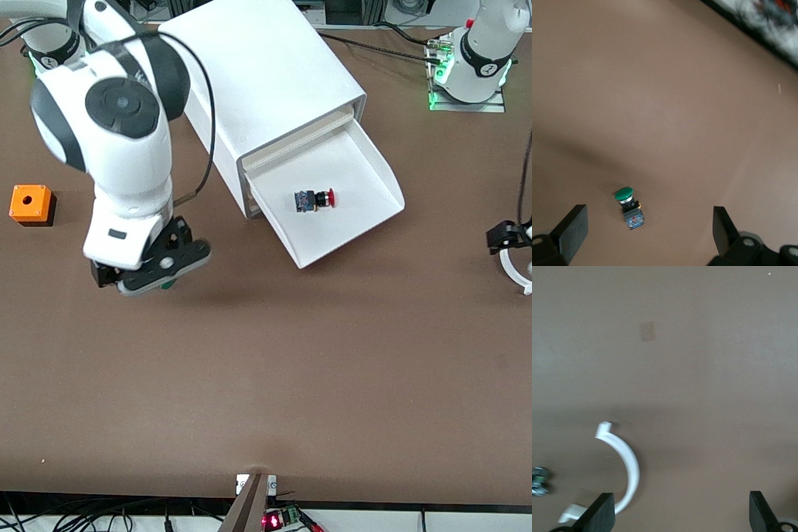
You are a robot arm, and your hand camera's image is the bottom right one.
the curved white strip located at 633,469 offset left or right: left 4.0 inches
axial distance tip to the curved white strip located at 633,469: 9.1 inches
